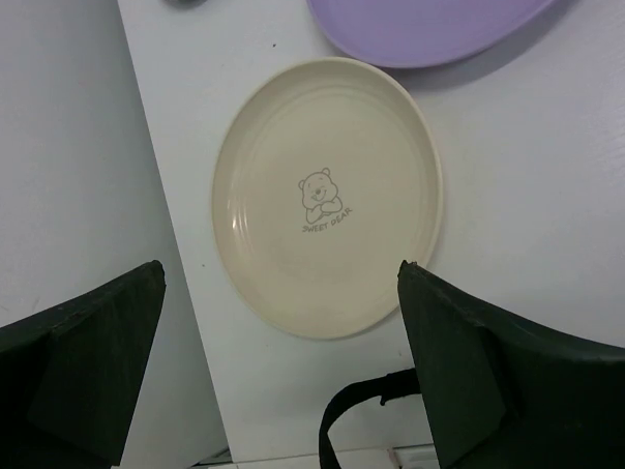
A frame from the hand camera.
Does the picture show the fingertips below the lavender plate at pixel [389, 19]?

yes

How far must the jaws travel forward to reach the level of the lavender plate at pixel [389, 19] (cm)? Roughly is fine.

19

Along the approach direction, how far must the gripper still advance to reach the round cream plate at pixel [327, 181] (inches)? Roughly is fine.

5

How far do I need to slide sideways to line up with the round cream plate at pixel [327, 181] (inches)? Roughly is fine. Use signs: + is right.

1

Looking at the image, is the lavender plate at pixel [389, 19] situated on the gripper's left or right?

right

